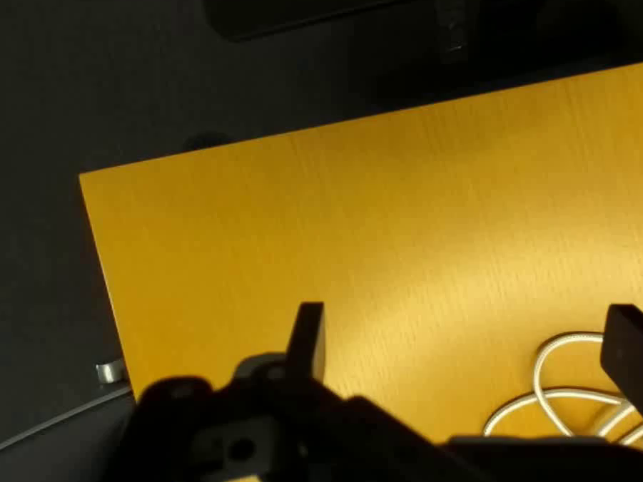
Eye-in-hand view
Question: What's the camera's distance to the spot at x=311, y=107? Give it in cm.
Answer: 131.6 cm

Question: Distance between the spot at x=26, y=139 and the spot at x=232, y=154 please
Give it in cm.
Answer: 137.2 cm

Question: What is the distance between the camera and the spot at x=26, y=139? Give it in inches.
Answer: 61.6 in

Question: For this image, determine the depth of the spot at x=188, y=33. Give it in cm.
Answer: 138.0 cm

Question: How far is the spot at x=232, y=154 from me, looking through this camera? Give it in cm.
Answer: 44.0 cm

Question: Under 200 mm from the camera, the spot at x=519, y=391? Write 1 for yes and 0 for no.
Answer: 0

